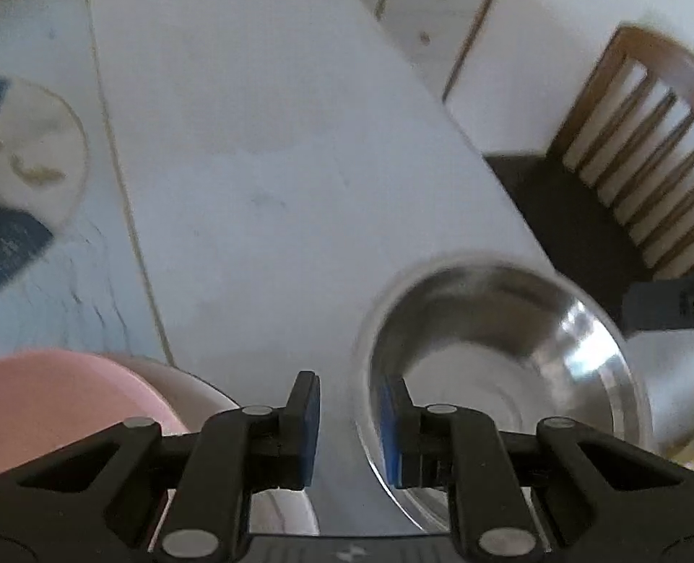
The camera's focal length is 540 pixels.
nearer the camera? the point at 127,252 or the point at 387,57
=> The point at 127,252
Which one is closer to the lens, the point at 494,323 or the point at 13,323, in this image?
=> The point at 13,323
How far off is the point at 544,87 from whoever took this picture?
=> About 1.12 meters
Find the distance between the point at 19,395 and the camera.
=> About 0.22 meters
